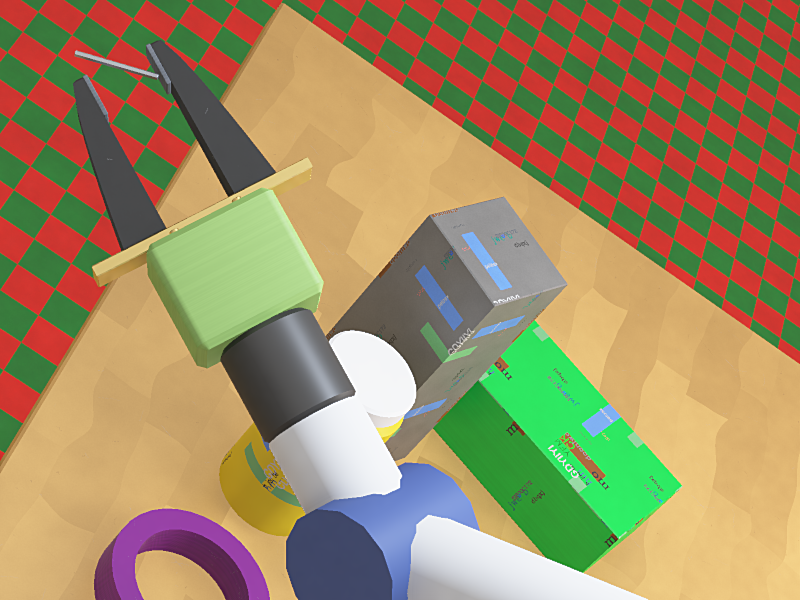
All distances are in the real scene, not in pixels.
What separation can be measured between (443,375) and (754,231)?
1.844m

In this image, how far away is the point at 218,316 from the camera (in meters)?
1.126

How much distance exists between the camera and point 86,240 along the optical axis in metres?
2.545

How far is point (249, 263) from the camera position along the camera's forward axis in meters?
1.133

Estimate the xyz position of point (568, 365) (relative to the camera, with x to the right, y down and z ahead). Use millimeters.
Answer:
(118, 46, 1661)

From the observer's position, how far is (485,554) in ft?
3.577

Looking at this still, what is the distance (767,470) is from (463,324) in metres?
0.455

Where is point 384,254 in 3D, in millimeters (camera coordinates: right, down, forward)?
(-11, -33, 1726)

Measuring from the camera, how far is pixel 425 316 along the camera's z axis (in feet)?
4.812

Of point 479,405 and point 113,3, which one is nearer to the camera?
point 479,405

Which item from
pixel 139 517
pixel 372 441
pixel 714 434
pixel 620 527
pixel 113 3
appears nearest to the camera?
pixel 372 441

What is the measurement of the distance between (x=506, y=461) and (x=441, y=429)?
0.053 meters

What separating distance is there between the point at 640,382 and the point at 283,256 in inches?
27.86

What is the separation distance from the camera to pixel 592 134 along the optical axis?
3.200 m

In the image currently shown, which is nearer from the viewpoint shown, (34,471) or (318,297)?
(318,297)

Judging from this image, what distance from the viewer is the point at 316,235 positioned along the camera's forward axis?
1.697 m

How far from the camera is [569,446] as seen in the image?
5.272ft
